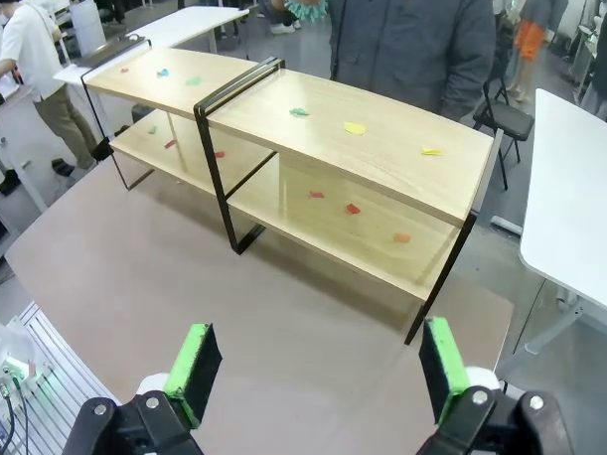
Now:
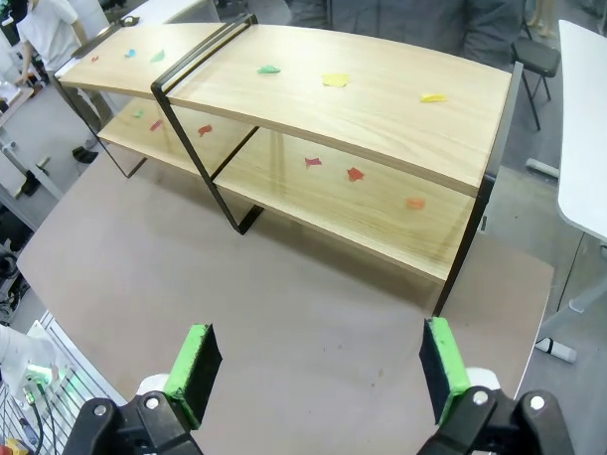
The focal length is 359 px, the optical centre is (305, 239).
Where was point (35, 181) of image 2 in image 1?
[16, 181]
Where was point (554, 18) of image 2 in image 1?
[532, 84]
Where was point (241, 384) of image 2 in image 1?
[233, 388]
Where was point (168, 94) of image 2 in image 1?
[208, 117]
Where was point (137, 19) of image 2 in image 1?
[142, 38]
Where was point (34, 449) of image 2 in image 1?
[1, 444]
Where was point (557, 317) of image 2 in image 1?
[513, 359]
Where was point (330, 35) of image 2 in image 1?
[350, 90]
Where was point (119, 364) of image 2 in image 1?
[110, 362]
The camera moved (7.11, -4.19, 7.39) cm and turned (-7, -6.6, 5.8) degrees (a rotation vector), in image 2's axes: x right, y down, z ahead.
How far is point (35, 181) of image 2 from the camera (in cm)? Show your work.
In image 1: (16, 181)
Lens distortion: too large to triangulate
Estimated depth ≈ 252.5 cm
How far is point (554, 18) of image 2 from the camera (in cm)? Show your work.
In image 1: (532, 84)
Lens distortion: too large to triangulate
Estimated depth ≈ 237.6 cm
